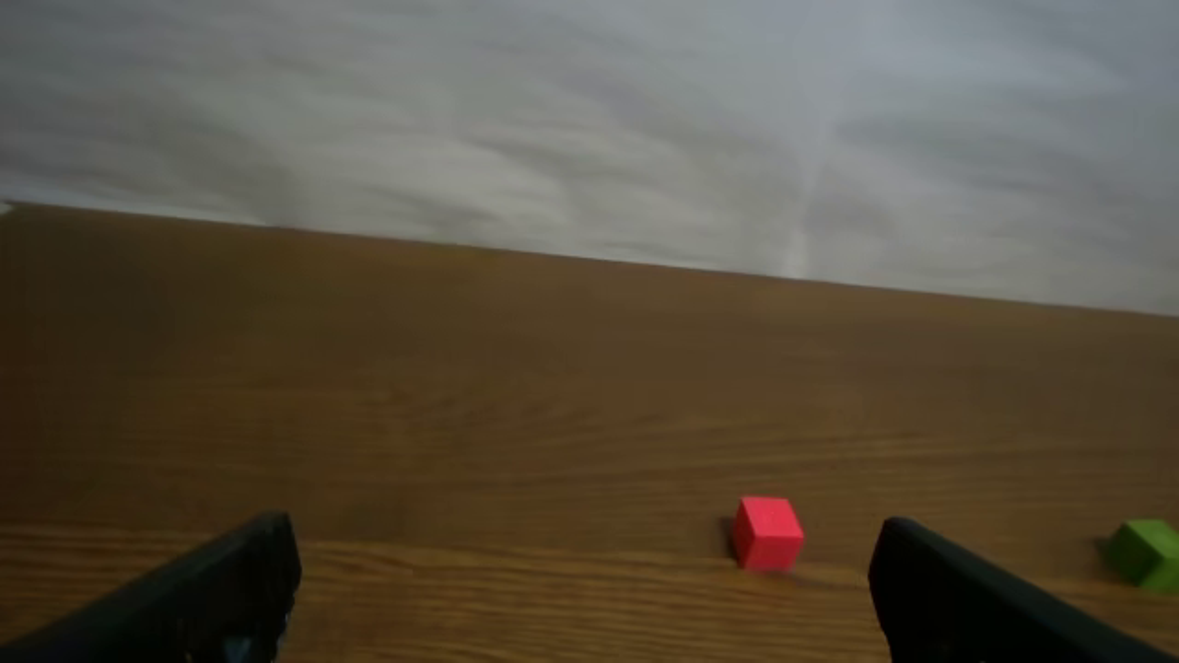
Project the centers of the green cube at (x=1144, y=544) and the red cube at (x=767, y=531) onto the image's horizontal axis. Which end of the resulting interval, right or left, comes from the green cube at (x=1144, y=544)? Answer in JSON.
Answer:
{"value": "right"}
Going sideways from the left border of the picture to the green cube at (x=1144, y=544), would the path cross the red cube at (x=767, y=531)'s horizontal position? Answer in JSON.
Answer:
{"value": "yes"}
